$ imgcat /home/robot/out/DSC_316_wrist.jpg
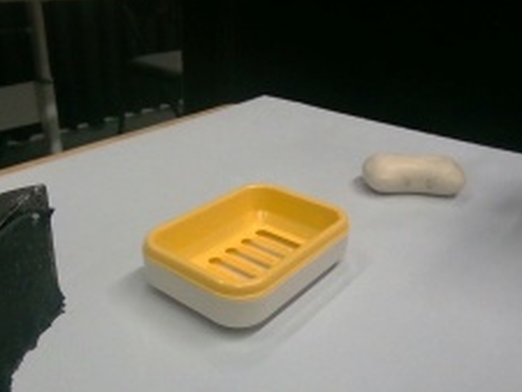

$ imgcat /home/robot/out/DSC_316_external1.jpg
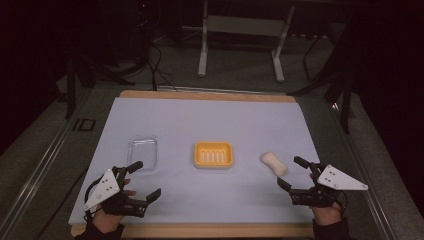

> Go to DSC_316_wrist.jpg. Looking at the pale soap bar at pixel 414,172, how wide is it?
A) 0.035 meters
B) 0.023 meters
A)
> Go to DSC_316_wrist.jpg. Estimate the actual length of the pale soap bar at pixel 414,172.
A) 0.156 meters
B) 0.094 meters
B)
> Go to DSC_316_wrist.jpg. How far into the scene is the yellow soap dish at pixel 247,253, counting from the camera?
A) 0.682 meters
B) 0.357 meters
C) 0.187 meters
B)
